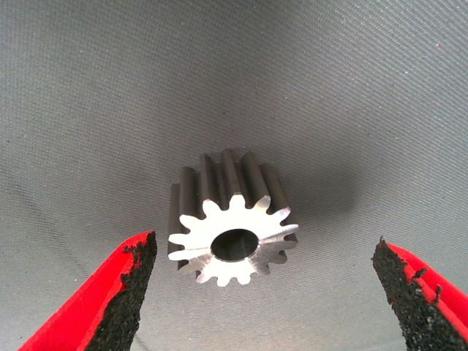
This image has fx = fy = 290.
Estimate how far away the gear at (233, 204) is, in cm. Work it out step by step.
Physical span ≈ 4.0 cm
Opposite edges: (232, 277), (235, 161)
Span in the image = √((235 − 232)² + (277 − 161)²) = 116 px
Depth = focal length × physical span ÷ span in the image = 290 × 4.0 ÷ 116 = 10.0 cm
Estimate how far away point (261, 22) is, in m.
0.078
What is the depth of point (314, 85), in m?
0.091
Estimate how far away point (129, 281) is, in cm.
7.3
